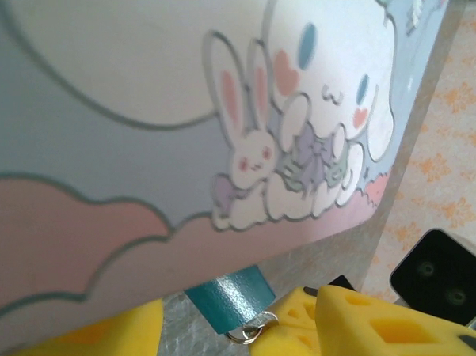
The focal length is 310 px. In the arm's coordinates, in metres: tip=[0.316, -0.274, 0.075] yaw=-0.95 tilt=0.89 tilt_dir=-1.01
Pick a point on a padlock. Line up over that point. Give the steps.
Padlock: at (229, 295)
Where the gripper would land: (227, 293)
Error right in the picture ≈ 0.001 m
Error up in the picture ≈ -0.001 m
Picture right, in the arm's axes = (cos(yaw), sin(yaw)) = (cos(-0.95), sin(-0.95)) = (0.582, -0.813)
Picture up, in the arm's axes = (-sin(yaw), cos(yaw)) = (0.813, 0.582)
Move = error right × picture right + error up × picture up = 0.001 × (0.582, -0.813) + (-0.001) × (0.813, 0.582) = (0.000, -0.001) m
Target = tip + move = (0.316, -0.274) + (0.000, -0.001) = (0.316, -0.275) m
Length of the move = √(0.000² + (-0.001)²) = 0.001 m
Lined up to begin with (within 0.02 m)? 0.001 < 0.02, so yes
